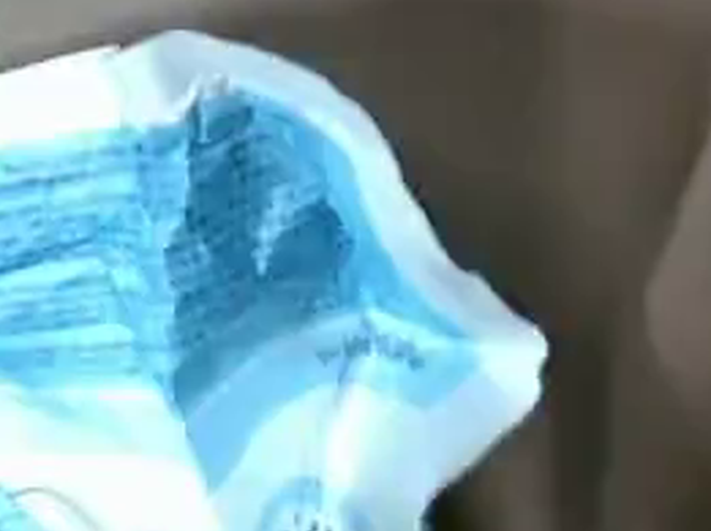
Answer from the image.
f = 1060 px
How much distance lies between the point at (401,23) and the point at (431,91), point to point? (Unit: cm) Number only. 0.8
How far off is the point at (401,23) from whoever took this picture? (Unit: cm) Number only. 11.8
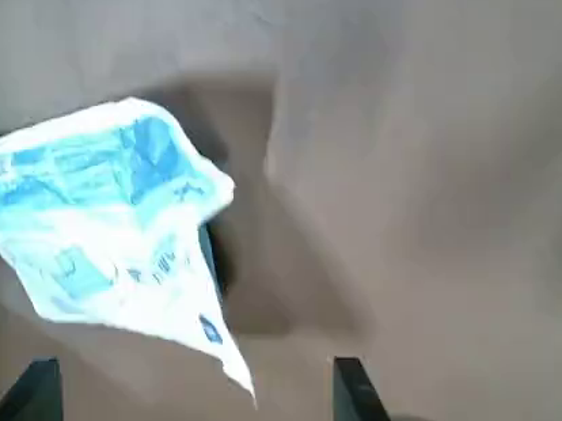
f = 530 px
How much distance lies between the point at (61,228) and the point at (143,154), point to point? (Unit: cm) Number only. 8.8
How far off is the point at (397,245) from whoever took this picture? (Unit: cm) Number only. 20.4
